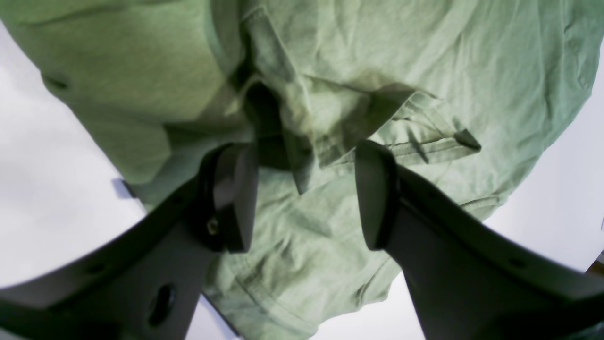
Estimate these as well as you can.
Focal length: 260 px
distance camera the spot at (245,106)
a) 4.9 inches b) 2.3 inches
a) 4.9 inches
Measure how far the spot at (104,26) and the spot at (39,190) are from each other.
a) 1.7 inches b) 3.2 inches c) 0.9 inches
b) 3.2 inches
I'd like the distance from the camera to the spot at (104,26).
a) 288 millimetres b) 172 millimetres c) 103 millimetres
c) 103 millimetres
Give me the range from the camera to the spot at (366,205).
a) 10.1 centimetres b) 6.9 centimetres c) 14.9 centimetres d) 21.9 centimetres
a) 10.1 centimetres
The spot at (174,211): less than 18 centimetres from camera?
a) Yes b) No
a) Yes
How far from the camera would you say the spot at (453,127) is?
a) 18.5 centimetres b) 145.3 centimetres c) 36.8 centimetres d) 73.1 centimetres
a) 18.5 centimetres
